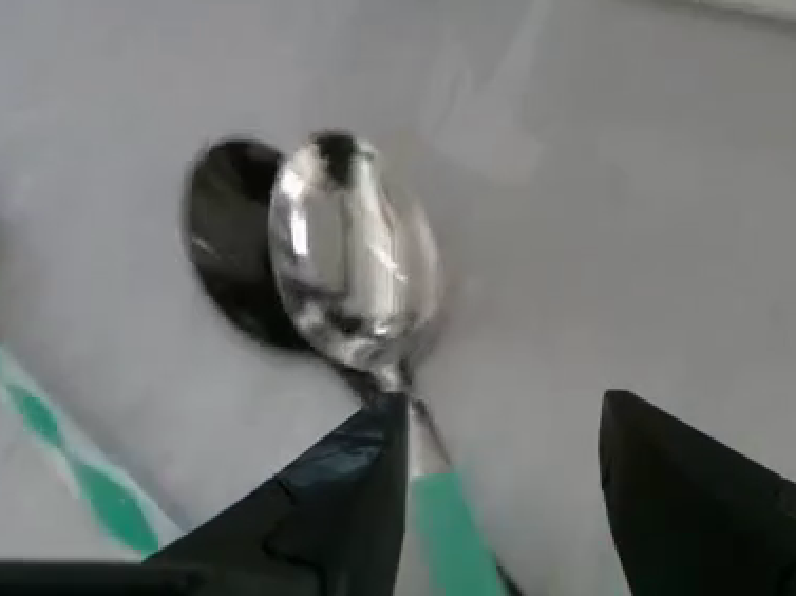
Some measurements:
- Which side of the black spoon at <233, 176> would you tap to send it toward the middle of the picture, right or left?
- Left
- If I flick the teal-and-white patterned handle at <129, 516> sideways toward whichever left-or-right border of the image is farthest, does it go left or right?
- Right
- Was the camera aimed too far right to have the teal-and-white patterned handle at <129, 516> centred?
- Yes
